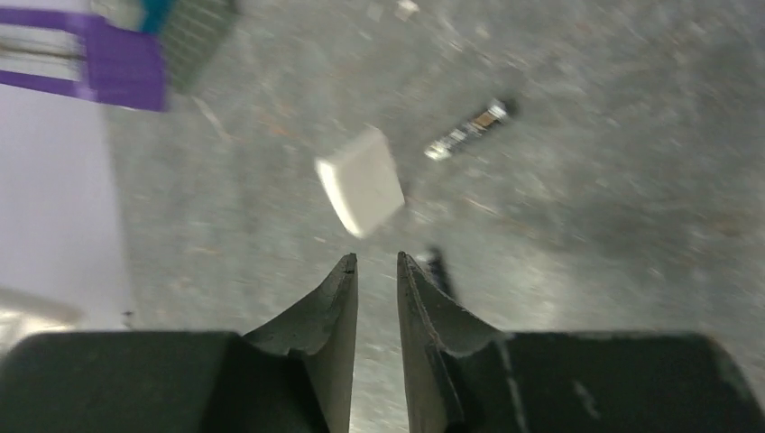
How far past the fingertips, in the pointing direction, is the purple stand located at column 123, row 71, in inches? Something like 11 inches.
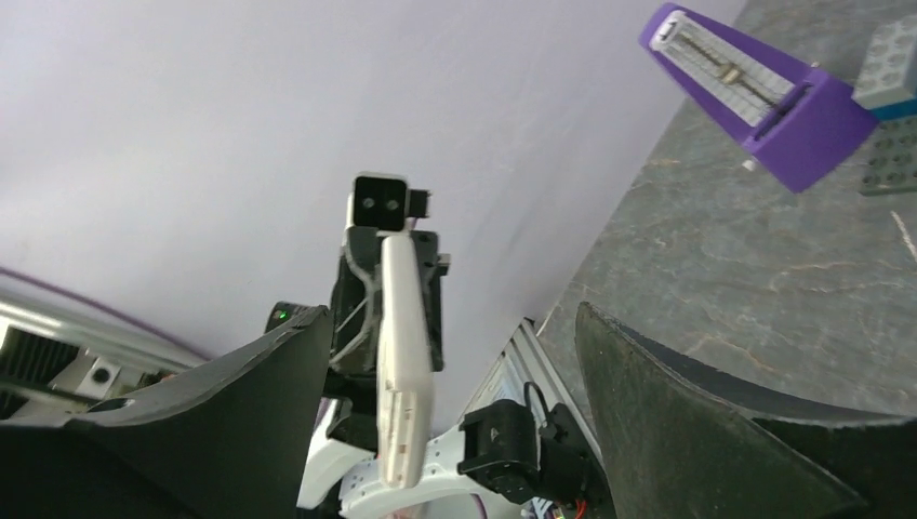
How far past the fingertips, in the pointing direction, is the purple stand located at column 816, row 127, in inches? Something like 10 inches.
